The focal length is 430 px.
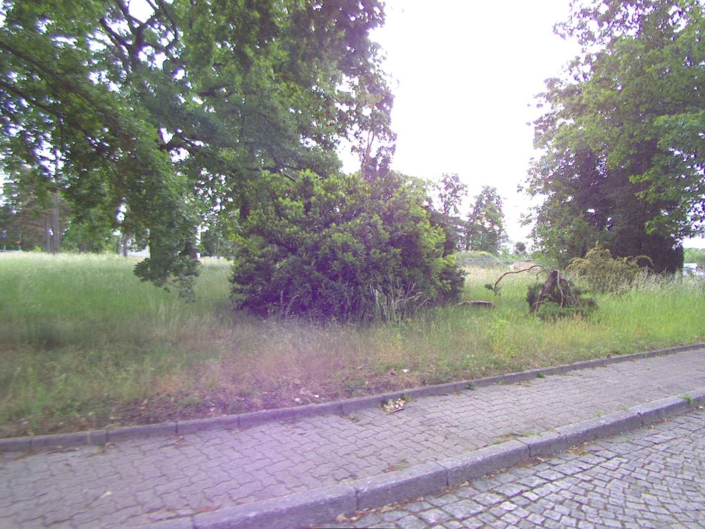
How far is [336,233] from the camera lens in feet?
31.0

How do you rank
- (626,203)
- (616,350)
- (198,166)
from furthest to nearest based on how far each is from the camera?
(626,203) > (198,166) > (616,350)

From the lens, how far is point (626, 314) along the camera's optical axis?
8646mm

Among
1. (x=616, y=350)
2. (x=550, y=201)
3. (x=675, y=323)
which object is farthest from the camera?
(x=550, y=201)

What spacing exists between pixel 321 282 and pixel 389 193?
2.77 meters

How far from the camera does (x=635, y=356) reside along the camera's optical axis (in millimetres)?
6789

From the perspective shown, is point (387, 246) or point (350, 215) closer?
point (387, 246)

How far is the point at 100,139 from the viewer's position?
7.18 m

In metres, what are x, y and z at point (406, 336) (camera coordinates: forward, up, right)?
(7.86, -1.26, 0.97)

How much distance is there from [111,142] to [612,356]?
28.9 feet

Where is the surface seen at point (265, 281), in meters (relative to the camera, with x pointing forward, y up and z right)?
(10.47, -0.38, -2.09)

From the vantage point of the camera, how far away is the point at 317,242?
9755mm

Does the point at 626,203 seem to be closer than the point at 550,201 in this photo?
Yes

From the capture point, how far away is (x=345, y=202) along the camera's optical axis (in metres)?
10.9

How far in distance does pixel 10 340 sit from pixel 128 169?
3034mm

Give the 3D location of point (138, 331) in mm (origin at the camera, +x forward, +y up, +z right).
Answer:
(7057, -1053, -3489)

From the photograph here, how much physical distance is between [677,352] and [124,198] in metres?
9.33

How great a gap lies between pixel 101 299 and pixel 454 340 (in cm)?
859

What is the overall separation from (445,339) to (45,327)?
6122 mm

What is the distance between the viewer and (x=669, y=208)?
760 inches

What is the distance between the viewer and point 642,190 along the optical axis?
71.8 feet

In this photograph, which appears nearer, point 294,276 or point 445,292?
point 294,276

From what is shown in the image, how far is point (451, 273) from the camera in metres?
13.6
